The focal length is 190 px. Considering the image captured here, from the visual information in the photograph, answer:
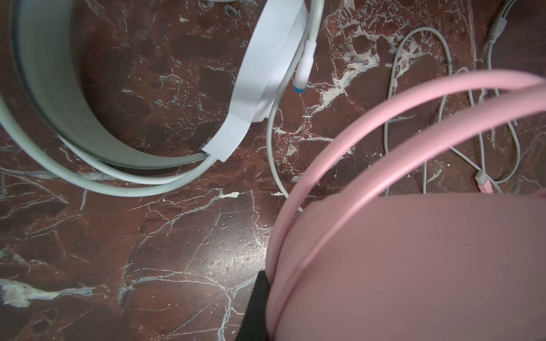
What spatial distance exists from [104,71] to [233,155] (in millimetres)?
133

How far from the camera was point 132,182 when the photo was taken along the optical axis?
0.604 feet

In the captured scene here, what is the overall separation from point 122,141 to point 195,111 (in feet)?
0.23

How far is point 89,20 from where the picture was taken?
0.543 ft

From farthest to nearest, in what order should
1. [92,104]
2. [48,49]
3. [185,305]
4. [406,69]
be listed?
[406,69] > [185,305] > [92,104] > [48,49]

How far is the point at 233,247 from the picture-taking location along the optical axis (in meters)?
0.21

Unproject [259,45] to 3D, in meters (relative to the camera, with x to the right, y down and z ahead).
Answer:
(-0.007, -0.067, 0.109)

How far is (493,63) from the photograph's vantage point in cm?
28.9

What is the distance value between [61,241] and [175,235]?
0.311 ft

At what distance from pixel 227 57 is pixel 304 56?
0.11 m

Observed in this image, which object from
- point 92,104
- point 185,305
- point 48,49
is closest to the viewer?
point 48,49

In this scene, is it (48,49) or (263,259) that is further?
(263,259)

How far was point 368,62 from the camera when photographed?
0.24 m

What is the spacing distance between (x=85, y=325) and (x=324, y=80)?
0.34 metres

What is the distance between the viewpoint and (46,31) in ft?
0.44

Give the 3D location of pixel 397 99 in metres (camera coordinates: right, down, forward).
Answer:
(0.040, -0.021, 0.061)

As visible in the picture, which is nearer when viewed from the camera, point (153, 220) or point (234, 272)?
point (153, 220)

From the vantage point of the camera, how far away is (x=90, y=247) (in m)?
0.18

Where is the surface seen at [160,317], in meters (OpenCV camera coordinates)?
(-0.118, 0.145, 0.201)

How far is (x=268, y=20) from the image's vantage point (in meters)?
0.11

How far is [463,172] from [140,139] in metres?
0.44

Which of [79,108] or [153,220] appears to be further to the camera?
[153,220]

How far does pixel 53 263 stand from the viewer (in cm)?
17.4
